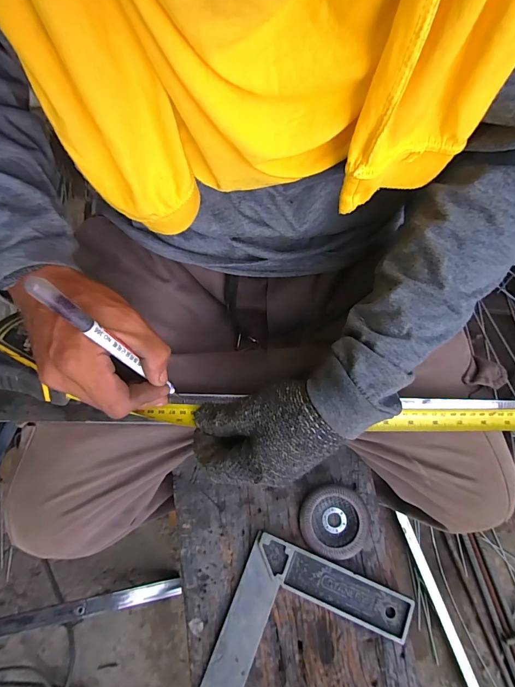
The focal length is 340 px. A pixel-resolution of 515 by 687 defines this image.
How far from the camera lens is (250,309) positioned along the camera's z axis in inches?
15.23

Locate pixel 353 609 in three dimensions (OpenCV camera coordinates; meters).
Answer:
(0.109, 0.300, 0.380)

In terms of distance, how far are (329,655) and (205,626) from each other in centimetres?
14.2

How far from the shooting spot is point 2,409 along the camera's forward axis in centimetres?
32.3

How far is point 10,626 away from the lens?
63.5cm

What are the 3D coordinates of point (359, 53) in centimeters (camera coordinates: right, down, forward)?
(4.9, -13.9, 17.0)

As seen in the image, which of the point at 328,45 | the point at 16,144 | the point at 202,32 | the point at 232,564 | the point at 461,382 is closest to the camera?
the point at 202,32

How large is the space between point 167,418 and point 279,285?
176 mm

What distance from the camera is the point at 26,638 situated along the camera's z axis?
2.370ft

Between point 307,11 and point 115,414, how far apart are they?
0.26 metres

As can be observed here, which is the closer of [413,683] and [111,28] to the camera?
[111,28]

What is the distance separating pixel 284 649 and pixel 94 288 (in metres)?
0.43

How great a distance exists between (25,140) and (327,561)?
0.50 meters

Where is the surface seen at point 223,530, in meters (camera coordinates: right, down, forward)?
(-0.042, 0.228, 0.414)

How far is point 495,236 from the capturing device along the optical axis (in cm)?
22.7

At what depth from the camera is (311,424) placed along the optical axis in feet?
0.86

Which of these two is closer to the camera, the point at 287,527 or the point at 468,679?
the point at 287,527

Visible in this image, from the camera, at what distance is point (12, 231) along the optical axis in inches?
9.95

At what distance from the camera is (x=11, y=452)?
30.49 inches

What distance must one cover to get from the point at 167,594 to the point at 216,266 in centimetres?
73.2

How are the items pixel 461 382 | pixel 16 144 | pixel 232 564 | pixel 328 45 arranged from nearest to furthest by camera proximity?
pixel 328 45, pixel 16 144, pixel 461 382, pixel 232 564

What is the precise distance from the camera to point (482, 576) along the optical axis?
2.385 feet

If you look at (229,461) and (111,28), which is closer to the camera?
(111,28)
